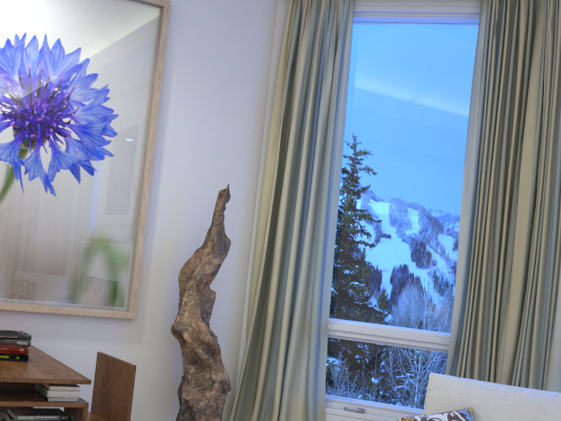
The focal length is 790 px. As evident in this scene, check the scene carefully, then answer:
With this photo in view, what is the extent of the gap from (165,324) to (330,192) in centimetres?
100

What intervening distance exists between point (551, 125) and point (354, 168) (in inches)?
35.4

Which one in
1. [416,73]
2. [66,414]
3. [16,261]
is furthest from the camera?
[416,73]

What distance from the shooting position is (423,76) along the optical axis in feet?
12.7

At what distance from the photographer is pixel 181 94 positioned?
12.1 feet

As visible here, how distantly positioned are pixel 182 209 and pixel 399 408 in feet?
4.49

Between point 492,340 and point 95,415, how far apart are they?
5.83 feet

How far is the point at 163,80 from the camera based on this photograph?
3.66 metres

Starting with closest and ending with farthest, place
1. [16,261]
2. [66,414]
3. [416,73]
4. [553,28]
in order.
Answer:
[66,414] < [16,261] < [553,28] < [416,73]

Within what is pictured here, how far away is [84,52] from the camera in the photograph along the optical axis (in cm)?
345

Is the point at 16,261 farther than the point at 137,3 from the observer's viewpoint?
No

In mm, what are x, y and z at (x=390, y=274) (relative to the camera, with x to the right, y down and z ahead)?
(520, 306, 3814)

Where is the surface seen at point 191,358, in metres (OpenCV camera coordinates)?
(-0.40, 0.66, 3.50)

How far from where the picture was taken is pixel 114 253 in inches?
138

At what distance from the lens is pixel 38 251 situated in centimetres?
333

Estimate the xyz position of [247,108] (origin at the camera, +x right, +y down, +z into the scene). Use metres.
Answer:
(-0.16, -0.49, 3.89)

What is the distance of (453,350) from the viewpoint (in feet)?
11.8

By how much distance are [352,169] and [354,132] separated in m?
0.18

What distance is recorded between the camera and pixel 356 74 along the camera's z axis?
394cm

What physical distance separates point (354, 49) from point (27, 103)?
160 centimetres

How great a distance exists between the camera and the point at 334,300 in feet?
12.7

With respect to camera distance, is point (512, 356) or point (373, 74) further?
point (373, 74)

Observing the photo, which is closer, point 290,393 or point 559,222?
point 559,222
